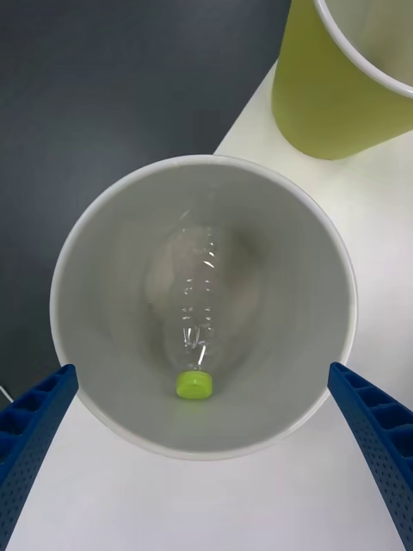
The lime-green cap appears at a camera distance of 0.288 m.
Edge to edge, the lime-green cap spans 0.030 m.
